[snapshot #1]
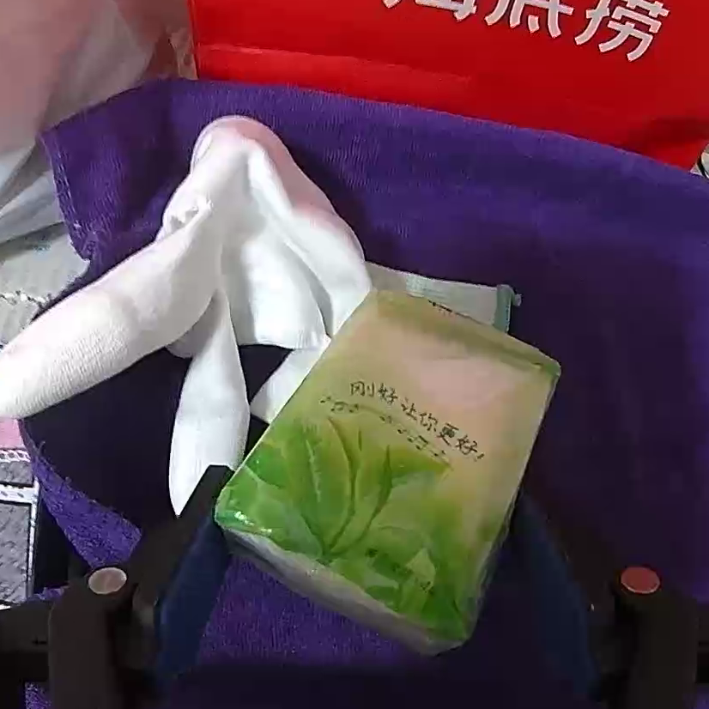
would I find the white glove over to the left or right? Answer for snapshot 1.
left

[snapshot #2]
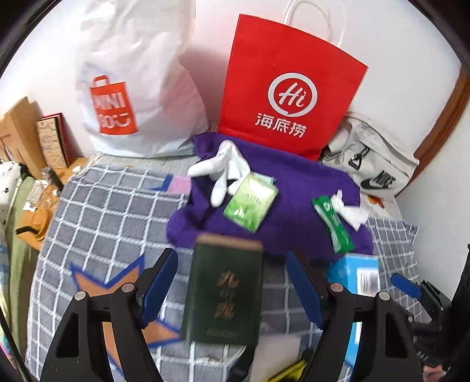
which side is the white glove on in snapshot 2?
right

